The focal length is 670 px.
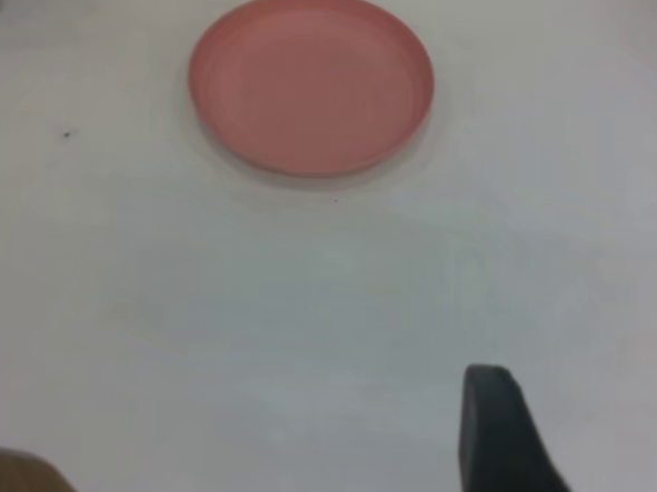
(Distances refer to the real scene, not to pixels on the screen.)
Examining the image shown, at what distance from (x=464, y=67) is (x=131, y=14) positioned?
30.4cm

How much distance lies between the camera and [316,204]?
0.519m

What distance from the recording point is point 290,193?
52.4 centimetres

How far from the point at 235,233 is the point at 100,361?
5.12 inches

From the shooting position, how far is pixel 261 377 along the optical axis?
0.446 m

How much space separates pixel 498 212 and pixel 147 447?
0.303 metres

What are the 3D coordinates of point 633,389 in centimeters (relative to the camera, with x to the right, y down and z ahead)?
(20.1, 9.5, 45.2)

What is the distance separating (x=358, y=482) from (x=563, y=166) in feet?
0.986

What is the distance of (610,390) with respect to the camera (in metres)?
0.451

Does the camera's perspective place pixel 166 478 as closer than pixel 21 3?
Yes

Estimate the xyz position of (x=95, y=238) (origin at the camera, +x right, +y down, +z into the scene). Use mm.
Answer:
(-171, -6, 497)

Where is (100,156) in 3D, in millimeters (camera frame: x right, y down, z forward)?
(-180, -71, 535)

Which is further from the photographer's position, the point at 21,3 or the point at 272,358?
the point at 21,3

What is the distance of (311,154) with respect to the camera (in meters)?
0.538

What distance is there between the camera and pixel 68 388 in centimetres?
43.8

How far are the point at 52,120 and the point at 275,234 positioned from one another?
212 mm

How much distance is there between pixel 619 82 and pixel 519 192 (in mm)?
160

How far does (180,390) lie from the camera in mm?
440

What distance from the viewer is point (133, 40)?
1.979 ft

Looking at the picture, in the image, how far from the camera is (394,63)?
592 millimetres

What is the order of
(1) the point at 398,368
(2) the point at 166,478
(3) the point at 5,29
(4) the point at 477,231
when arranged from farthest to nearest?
(3) the point at 5,29
(4) the point at 477,231
(1) the point at 398,368
(2) the point at 166,478

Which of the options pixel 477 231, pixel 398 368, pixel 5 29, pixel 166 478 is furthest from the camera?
pixel 5 29

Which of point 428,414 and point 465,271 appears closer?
point 428,414
